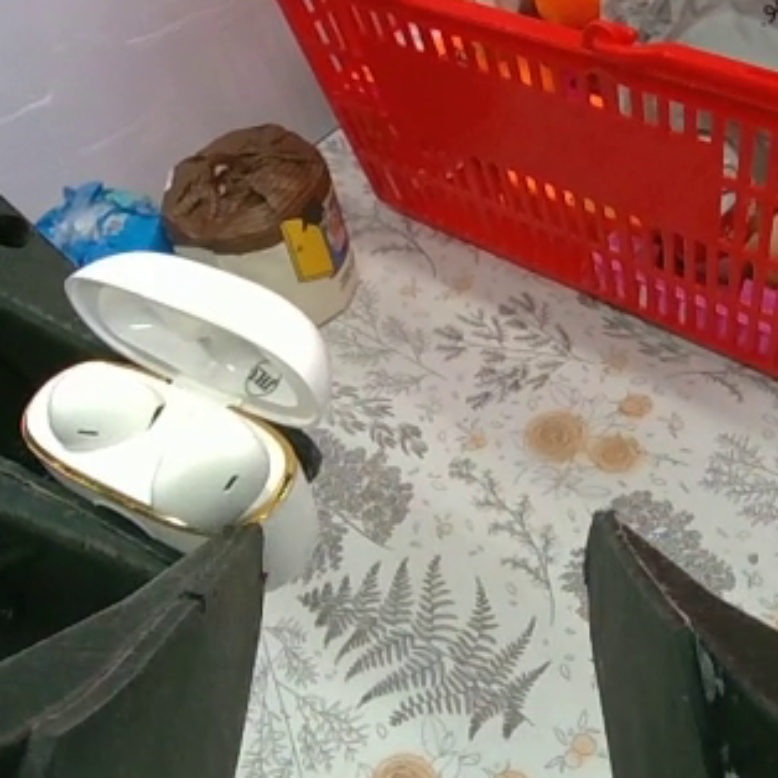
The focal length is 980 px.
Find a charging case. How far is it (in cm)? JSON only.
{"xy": [209, 335], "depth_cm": 15.8}
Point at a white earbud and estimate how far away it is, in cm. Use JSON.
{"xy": [102, 407], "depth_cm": 16.0}
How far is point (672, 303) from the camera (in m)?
0.62
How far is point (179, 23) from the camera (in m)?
0.78
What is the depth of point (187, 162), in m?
0.67
